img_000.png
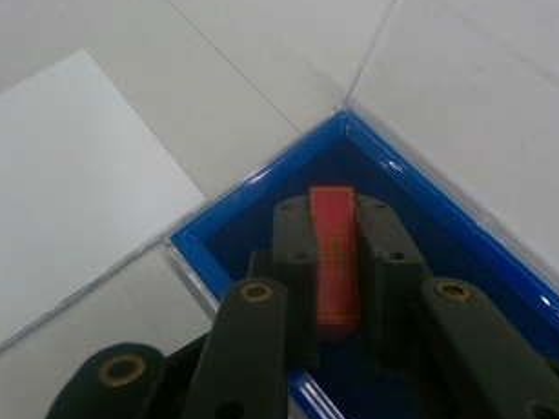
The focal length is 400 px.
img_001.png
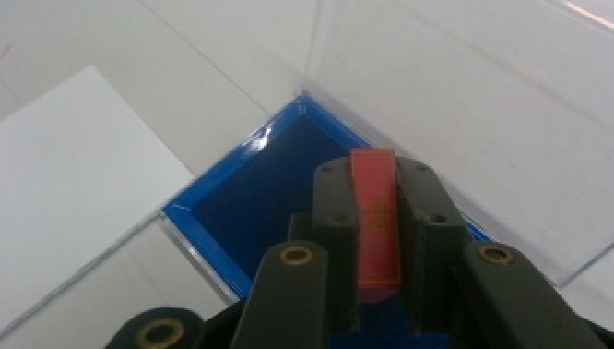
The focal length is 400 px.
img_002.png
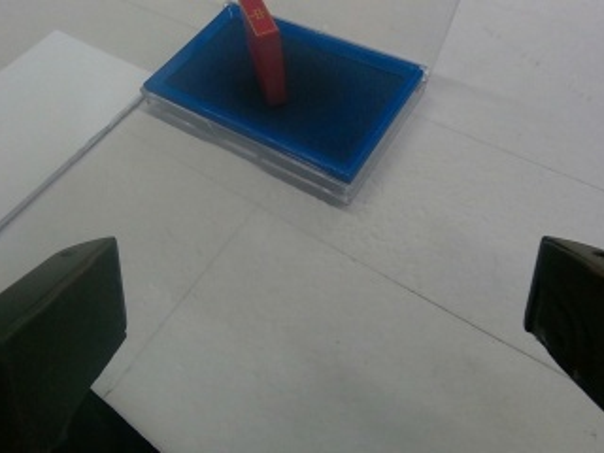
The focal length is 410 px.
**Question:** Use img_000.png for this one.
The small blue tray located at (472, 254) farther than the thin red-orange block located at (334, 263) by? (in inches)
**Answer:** The small blue tray located at (472, 254) is more remote from the camera than the thin red-orange block located at (334, 263) by 1.4 in.

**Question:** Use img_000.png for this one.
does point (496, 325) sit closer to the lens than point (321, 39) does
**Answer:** Yes

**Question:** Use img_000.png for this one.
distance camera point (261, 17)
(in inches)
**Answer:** Point (261, 17) lies at roughly 7.8 in from the camera.

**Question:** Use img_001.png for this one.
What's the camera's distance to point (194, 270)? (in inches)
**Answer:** The depth of point (194, 270) is 6.8 in.

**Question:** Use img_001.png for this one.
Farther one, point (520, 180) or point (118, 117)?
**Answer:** Between point (118, 117) and point (520, 180), the one that lies farther from the camera is point (118, 117).

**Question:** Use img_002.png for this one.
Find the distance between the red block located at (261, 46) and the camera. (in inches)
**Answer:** The estimated depth of the red block located at (261, 46) from the camera is 7.1 in.

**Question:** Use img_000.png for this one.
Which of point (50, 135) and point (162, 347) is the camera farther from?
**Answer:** Between point (50, 135) and point (162, 347), the object deeper in the scene is point (50, 135).

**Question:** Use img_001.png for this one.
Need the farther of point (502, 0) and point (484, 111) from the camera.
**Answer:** Measured from the camera, the farther of point (502, 0) and point (484, 111) is point (502, 0).

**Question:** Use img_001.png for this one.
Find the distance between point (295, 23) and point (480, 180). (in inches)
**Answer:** The vector from point (295, 23) to point (480, 180) has a length of 5.5 in.

